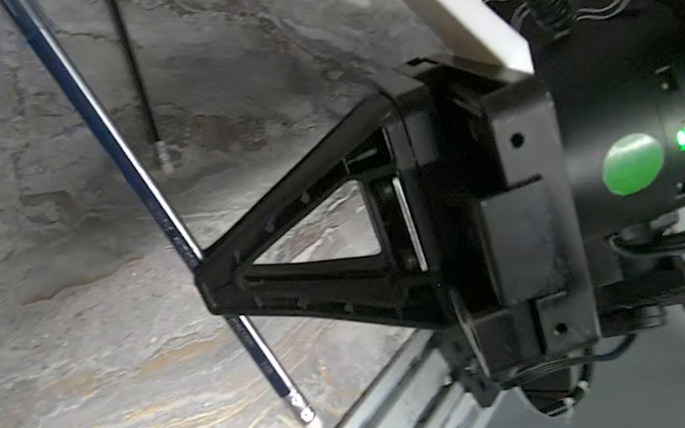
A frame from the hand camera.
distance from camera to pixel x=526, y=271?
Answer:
5.6 inches
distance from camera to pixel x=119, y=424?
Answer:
10.2 inches
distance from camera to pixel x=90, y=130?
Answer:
12.0 inches
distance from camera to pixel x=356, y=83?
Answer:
18.5 inches
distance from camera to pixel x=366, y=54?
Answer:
19.4 inches
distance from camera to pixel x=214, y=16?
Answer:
15.7 inches
